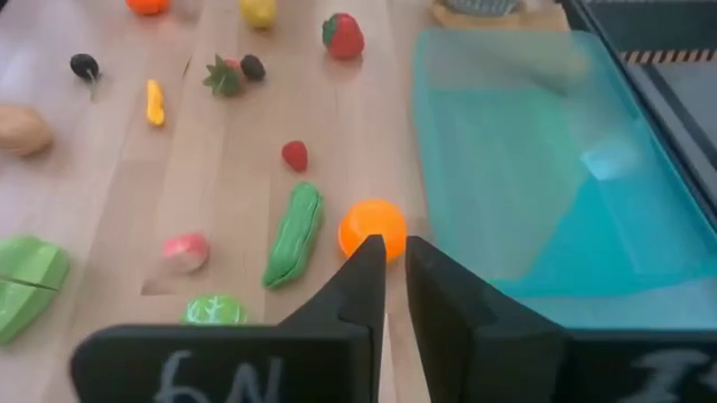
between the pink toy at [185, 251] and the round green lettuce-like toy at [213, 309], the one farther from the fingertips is the pink toy.
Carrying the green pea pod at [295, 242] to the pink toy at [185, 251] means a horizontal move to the left in the frame.
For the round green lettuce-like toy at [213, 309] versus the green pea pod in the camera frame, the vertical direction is down.
